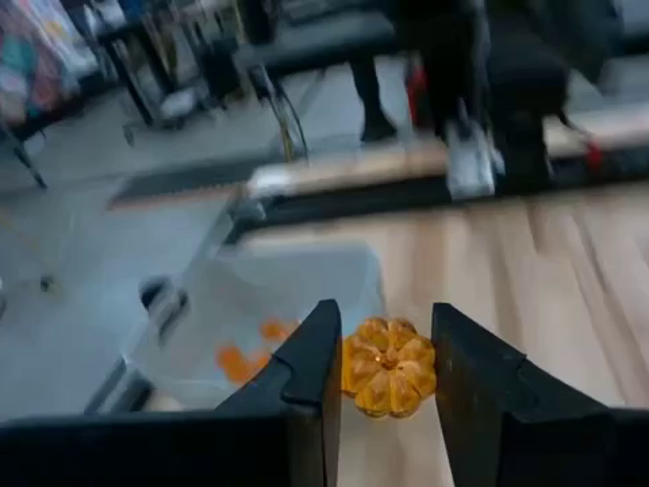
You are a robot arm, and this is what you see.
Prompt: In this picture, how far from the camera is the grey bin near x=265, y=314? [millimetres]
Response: Approximately 449 millimetres.

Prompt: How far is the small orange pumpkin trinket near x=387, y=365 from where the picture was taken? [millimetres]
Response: Approximately 94 millimetres.

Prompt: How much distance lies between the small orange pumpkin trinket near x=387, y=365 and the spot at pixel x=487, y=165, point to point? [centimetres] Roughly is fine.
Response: Approximately 48 centimetres.

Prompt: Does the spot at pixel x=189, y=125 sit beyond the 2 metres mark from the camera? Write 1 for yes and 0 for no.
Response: 1

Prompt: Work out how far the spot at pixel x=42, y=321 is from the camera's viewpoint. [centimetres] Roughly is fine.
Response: Approximately 223 centimetres.

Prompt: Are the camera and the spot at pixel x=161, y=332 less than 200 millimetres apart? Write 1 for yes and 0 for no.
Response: 0

